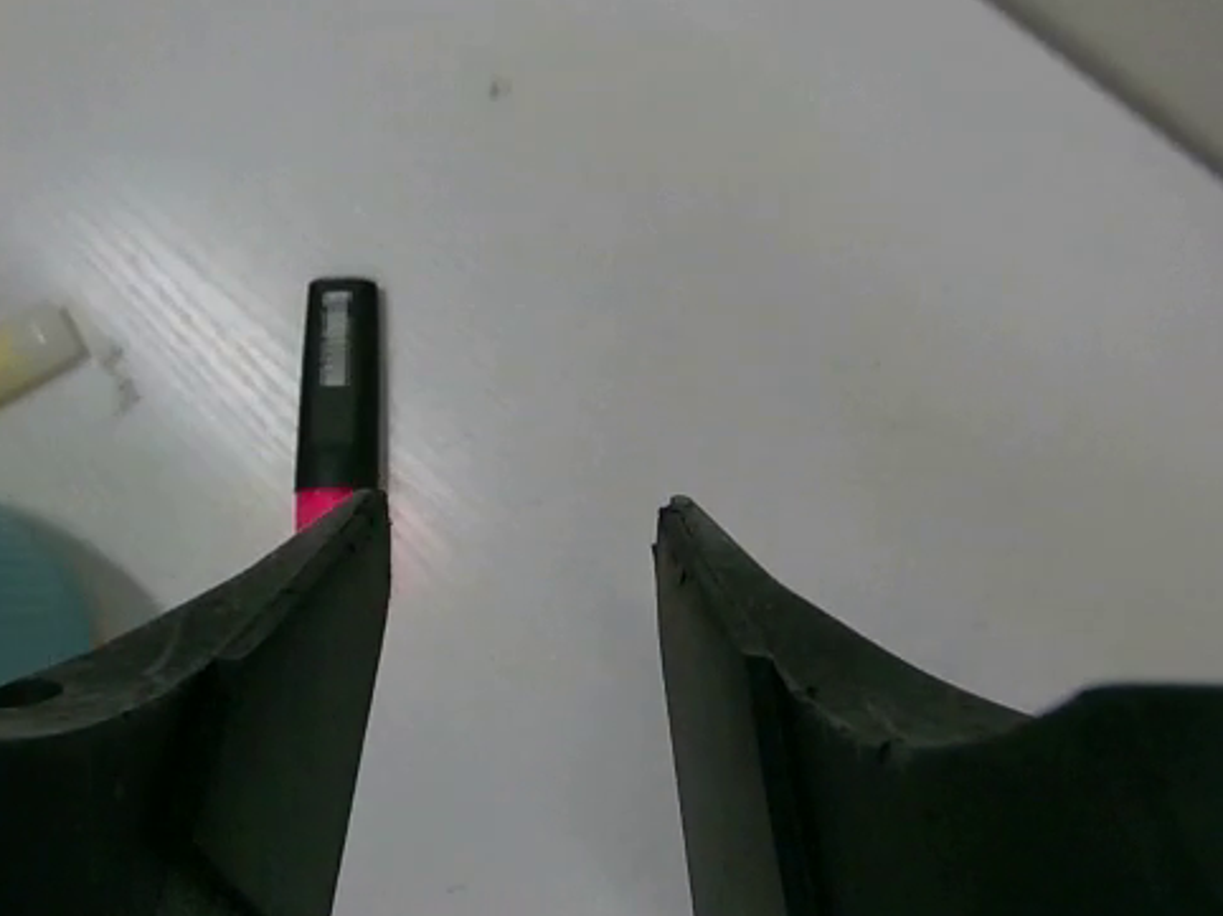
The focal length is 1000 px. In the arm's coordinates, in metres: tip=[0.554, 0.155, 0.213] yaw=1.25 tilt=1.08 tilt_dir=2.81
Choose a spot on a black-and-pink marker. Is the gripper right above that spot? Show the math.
Black-and-pink marker: at (333, 402)
Where the gripper would land: (541, 565)
Error right in the picture: about -0.068 m
Error up in the picture: about 0.052 m
Picture right, in the arm's axes = (cos(yaw), sin(yaw)) = (cos(1.25), sin(1.25)) = (0.315, 0.949)
Picture up, in the arm's axes = (-sin(yaw), cos(yaw)) = (-0.949, 0.315)
Move = error right * picture right + error up * picture up = -0.068 * (0.315, 0.949) + 0.052 * (-0.949, 0.315) = (-0.071, -0.048) m
New position = tip + move = (0.554, 0.155) + (-0.071, -0.048) = (0.483, 0.107) m
Length of the move = sqrt((-0.071)^2 + (-0.048)^2) = 0.086 m
Lined up (within 0.02 m)? 0.086 >= 0.02, so no
